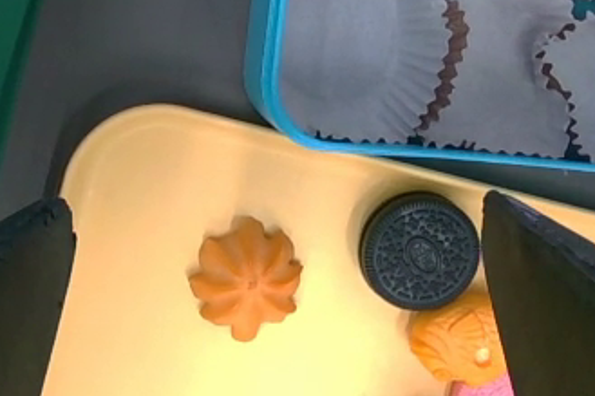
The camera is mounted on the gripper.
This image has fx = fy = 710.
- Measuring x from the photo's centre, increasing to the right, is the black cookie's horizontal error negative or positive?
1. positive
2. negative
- 1. positive
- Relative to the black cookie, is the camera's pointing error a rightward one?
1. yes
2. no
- 2. no
